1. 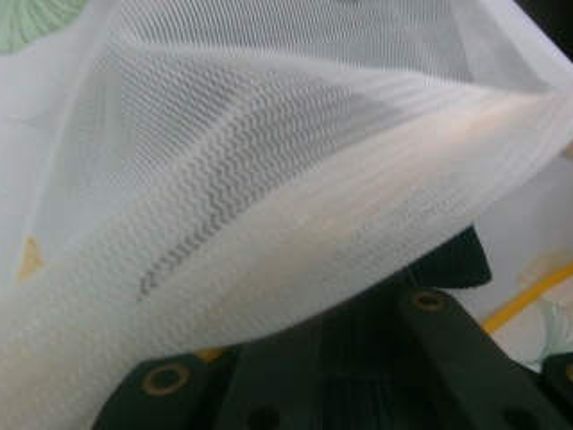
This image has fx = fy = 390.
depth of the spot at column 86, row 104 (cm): 15
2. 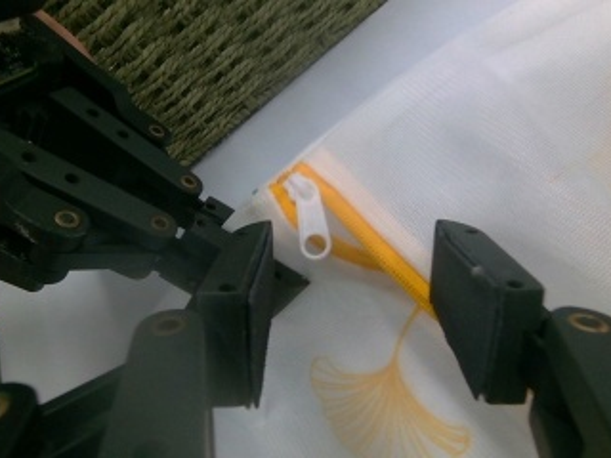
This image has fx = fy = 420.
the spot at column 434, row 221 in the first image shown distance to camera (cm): 8
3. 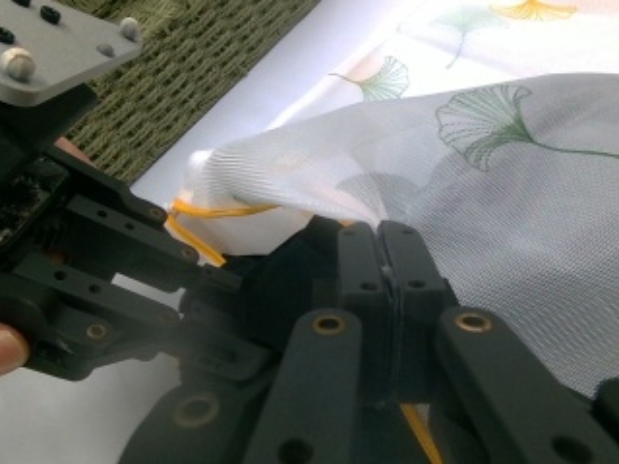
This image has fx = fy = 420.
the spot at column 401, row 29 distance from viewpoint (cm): 31
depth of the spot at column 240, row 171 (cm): 20
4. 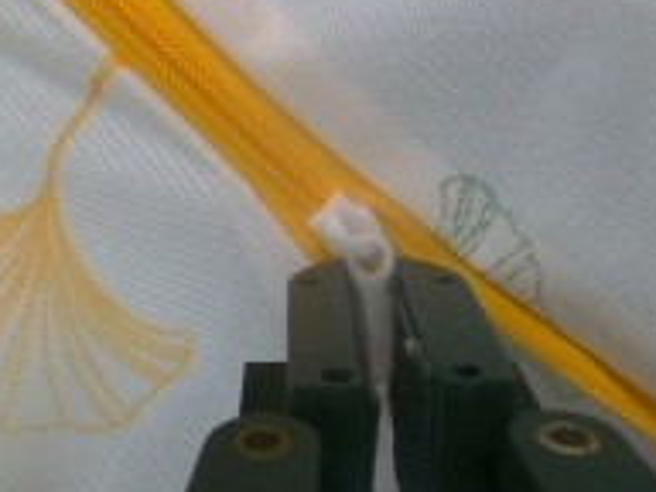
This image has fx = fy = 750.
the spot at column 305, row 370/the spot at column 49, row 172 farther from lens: spot at column 49, row 172
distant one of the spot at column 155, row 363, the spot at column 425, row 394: spot at column 155, row 363
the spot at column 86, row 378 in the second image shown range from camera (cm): 21
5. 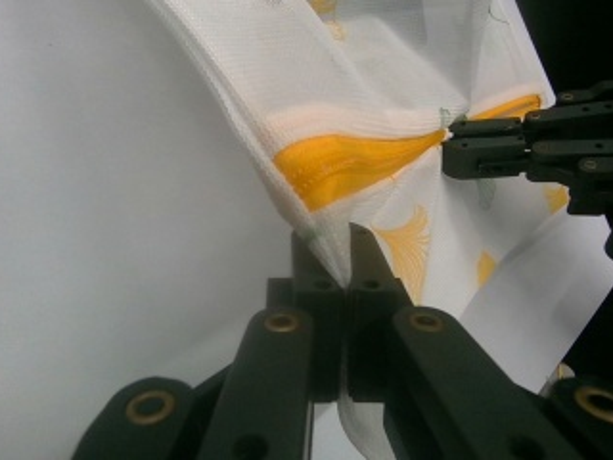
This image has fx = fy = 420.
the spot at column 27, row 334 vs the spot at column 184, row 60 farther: spot at column 184, row 60
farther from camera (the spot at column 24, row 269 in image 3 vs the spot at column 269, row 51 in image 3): spot at column 269, row 51 in image 3
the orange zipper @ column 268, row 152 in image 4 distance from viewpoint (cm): 12
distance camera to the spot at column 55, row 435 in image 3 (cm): 25
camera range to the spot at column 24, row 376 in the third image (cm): 28
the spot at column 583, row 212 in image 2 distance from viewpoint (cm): 14
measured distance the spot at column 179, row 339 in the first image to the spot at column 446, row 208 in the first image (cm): 6
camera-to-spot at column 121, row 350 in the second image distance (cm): 21
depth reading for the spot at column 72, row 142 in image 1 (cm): 14
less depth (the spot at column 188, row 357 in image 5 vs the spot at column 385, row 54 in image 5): spot at column 188, row 357 in image 5
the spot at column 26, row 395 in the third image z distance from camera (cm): 27
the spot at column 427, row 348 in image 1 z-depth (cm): 6
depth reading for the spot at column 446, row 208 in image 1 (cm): 8
